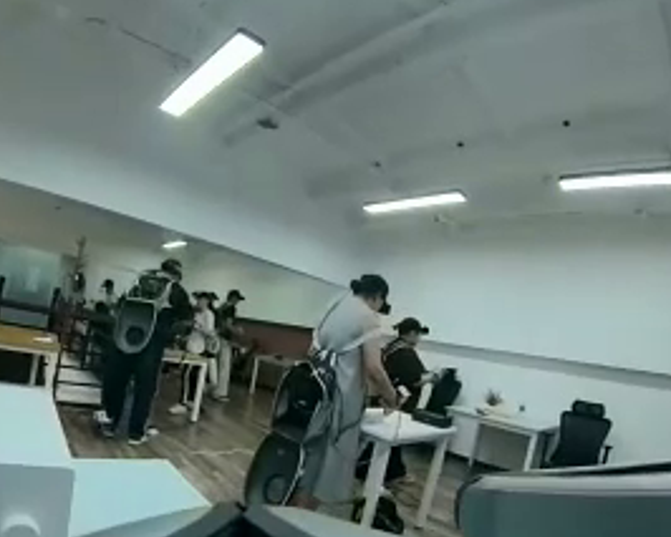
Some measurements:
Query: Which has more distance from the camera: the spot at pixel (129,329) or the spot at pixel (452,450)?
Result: Depth comparison of the spot at pixel (452,450) and the spot at pixel (129,329): the farther is the spot at pixel (452,450).
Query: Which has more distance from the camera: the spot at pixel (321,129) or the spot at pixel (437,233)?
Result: Depth comparison of the spot at pixel (437,233) and the spot at pixel (321,129): the farther is the spot at pixel (437,233).
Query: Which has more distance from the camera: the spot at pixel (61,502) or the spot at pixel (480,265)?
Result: Depth comparison of the spot at pixel (480,265) and the spot at pixel (61,502): the farther is the spot at pixel (480,265).
